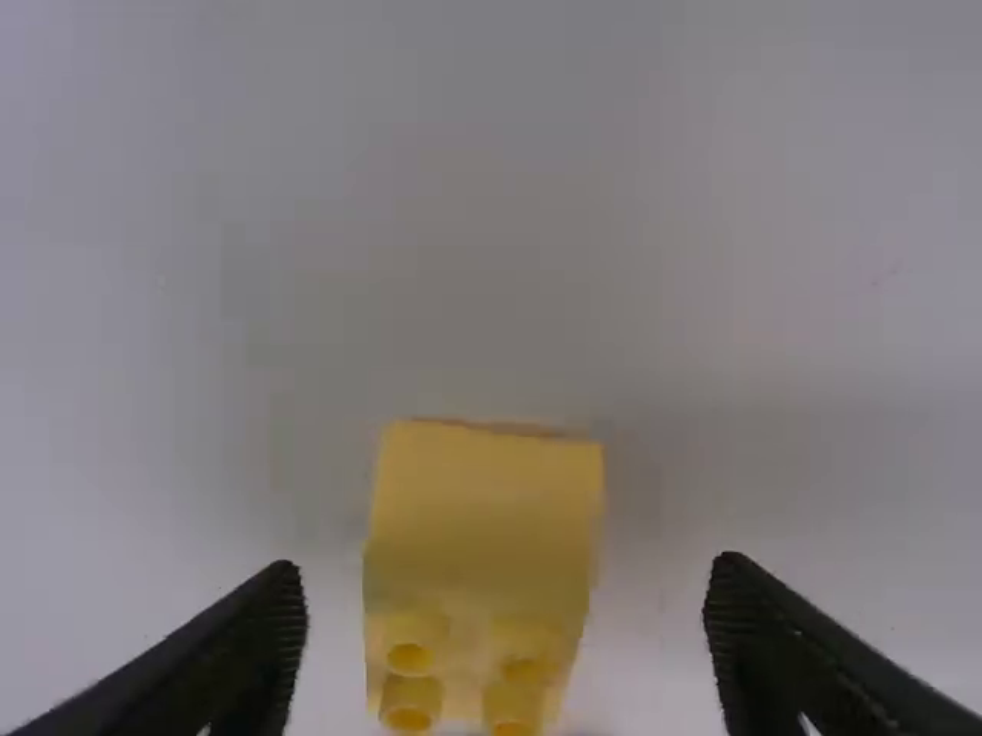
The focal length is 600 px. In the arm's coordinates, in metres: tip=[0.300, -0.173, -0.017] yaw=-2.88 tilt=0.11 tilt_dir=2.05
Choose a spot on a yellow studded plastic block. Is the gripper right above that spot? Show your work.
Yellow studded plastic block: at (482, 529)
Spot straight below the gripper: (507, 591)
Error right in the image ~ -0.003 m
Error up in the image ~ 0.018 m
Image right, in the arm's axes = (cos(yaw), sin(yaw)) = (cos(-2.88), sin(-2.88)) = (-0.966, -0.259)
Image up, in the arm's axes = (-sin(yaw), cos(yaw)) = (0.259, -0.966)
Move = error right * image right + error up * image up = -0.003 * (-0.966, -0.259) + 0.018 * (0.259, -0.966) = (0.008, -0.017) m
Goal = tip + move = (0.300, -0.173) + (0.008, -0.017) = (0.308, -0.190) m
Distance to move = sqrt(0.008**2 + (-0.017)**2) = 0.019 m
Lined up (within 0.02 m)? 0.019 < 0.02, so yes
